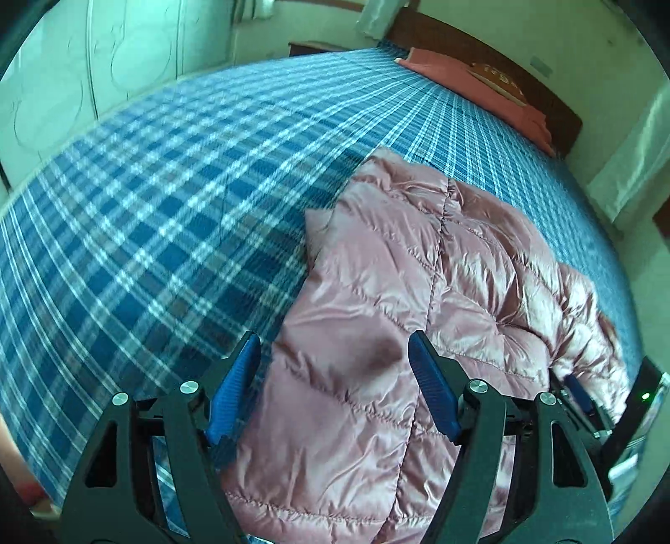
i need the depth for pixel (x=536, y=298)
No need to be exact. 19 cm
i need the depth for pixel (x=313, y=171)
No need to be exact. 26 cm
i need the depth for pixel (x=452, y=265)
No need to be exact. 18 cm
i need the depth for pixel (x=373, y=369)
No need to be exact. 12 cm
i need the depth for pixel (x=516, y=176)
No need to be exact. 45 cm
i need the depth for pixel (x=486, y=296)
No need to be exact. 18 cm
